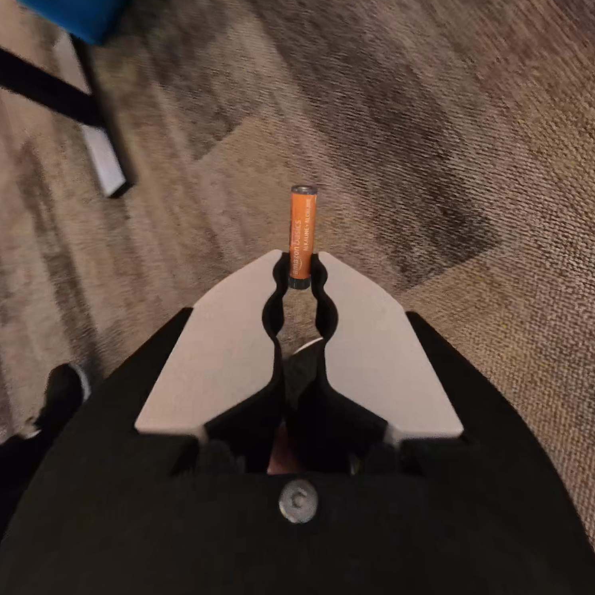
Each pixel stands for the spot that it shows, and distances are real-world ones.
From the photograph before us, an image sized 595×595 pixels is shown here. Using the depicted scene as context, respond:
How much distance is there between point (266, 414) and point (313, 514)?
2.4 centimetres

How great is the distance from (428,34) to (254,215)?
1.526 ft

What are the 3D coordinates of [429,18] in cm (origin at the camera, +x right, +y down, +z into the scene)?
(23.7, -50.0, 53.9)

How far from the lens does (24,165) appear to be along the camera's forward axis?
1.058 metres

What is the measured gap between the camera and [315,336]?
2.150ft

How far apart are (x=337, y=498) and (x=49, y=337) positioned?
48.81 inches

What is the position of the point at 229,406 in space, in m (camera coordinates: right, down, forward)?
(-0.014, 0.022, 0.069)

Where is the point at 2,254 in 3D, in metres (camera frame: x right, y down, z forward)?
(-1.018, -0.156, 1.120)

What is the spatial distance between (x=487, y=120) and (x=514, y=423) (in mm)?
615

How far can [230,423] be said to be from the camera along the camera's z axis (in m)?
0.067

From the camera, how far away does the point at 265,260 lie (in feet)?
0.384

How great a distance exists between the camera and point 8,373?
112.0cm

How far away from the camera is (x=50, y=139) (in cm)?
100.0

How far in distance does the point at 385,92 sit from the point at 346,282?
0.623 metres

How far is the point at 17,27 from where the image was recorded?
1.078 meters

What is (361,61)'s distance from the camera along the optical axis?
59.2 centimetres

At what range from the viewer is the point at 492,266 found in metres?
0.524
